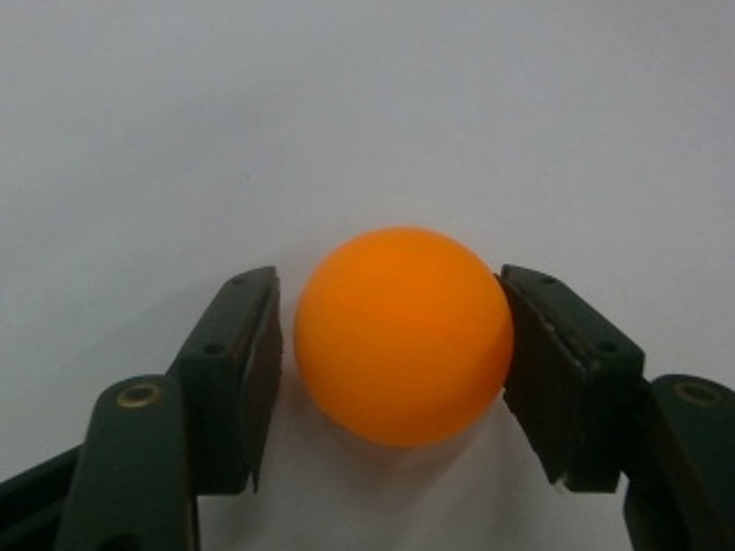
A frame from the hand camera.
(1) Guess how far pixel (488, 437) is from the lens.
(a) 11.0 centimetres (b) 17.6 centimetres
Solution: (a)
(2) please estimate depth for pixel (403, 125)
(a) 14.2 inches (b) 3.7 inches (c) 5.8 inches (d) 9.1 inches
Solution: (c)
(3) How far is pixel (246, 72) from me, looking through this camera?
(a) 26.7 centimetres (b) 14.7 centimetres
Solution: (b)
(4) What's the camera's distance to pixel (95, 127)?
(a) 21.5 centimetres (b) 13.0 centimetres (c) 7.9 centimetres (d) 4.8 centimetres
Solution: (b)
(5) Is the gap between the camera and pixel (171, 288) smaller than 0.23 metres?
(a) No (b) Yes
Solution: (b)
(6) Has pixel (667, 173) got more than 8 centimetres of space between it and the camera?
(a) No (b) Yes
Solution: (b)
